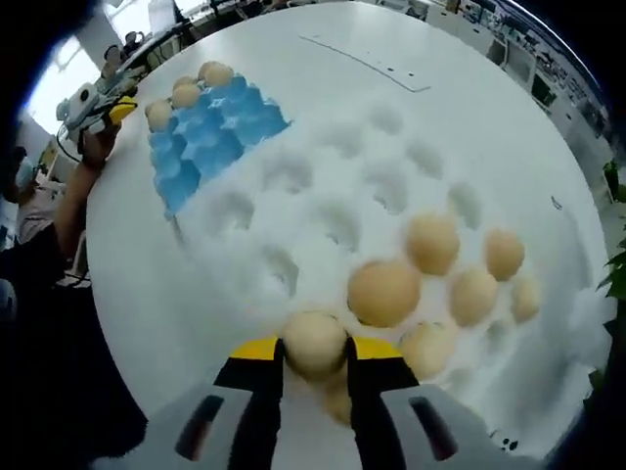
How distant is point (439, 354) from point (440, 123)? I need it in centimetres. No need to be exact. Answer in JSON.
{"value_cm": 25}
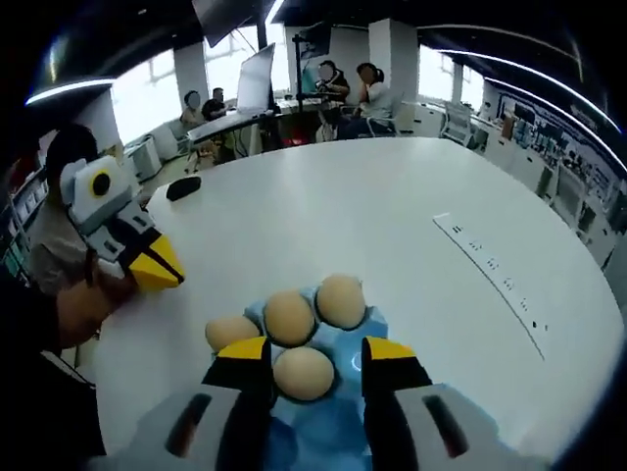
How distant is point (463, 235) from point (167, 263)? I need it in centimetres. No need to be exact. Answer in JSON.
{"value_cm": 38}
